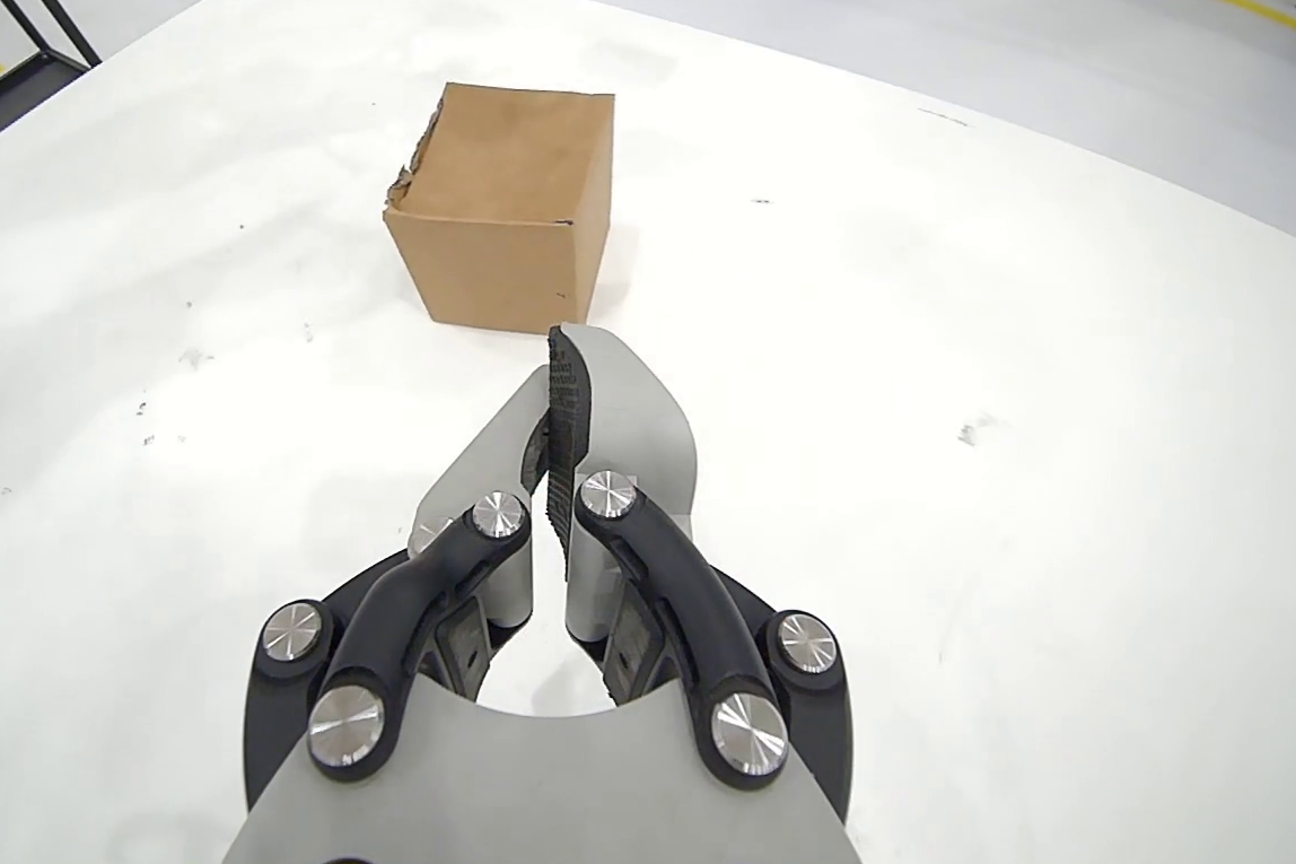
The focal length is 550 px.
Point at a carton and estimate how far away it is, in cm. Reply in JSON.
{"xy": [505, 226], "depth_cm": 21.7}
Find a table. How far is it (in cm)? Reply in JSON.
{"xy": [895, 341], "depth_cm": 26.2}
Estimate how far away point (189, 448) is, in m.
0.260
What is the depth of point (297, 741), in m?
0.062
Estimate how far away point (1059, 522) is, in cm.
21.1
